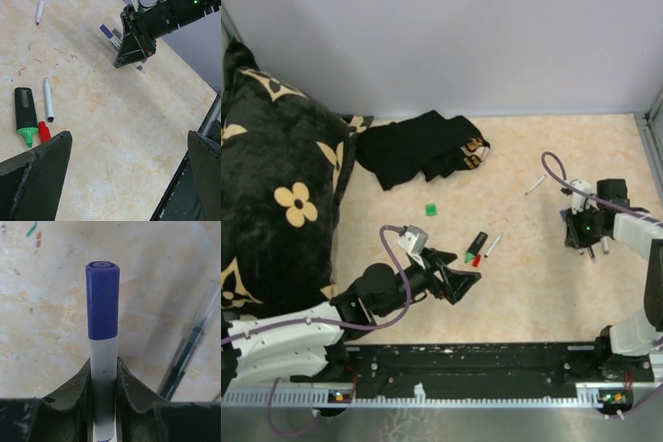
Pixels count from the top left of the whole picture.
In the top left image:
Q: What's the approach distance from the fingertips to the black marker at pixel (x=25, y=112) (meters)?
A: 0.097 m.
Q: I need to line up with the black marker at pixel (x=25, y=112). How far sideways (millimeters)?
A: 148 mm to the left.
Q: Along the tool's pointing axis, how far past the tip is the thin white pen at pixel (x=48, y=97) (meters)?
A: 0.141 m.
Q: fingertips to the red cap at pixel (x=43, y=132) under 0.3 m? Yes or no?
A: Yes.
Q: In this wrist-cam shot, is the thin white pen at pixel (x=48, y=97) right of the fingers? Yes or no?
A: No.
